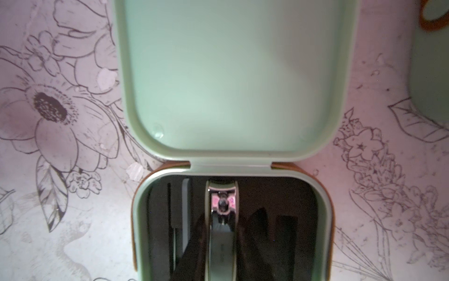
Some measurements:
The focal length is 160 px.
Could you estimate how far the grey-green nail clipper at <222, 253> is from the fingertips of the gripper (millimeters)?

About 28mm.

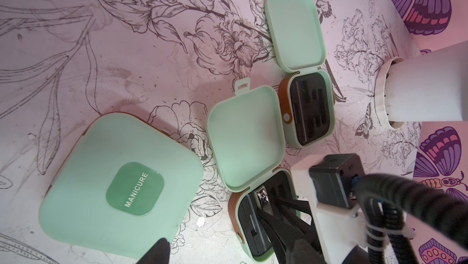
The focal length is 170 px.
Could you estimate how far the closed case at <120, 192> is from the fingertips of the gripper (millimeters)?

About 111mm.

